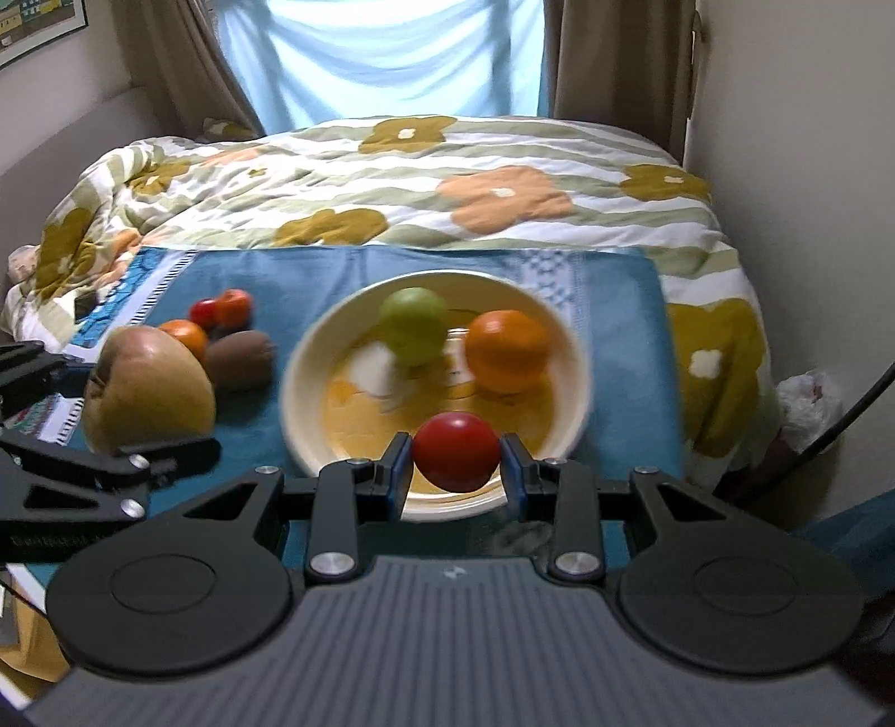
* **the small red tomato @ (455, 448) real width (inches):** 1
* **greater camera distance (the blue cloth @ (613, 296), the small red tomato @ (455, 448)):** blue cloth
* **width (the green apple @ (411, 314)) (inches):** 2
